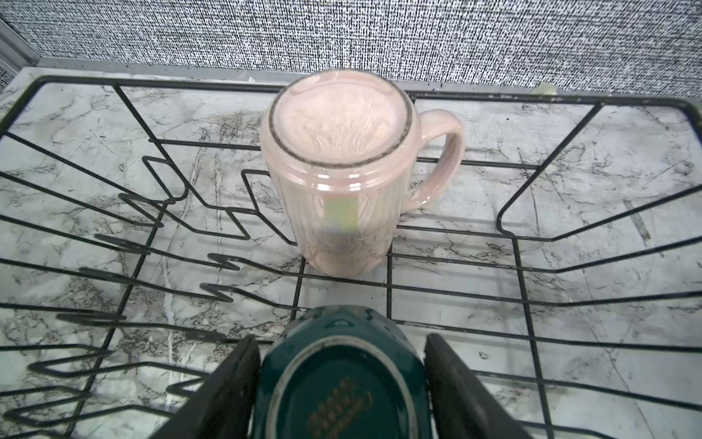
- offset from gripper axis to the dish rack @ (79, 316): 238 millimetres to the left, then 88 millimetres down
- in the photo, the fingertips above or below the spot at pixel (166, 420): above
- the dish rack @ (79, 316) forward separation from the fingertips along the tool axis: 94 millimetres
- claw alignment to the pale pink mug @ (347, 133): 1 millimetre to the right / 67 millimetres up
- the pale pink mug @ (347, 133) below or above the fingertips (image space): above
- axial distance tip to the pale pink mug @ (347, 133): 60 millimetres
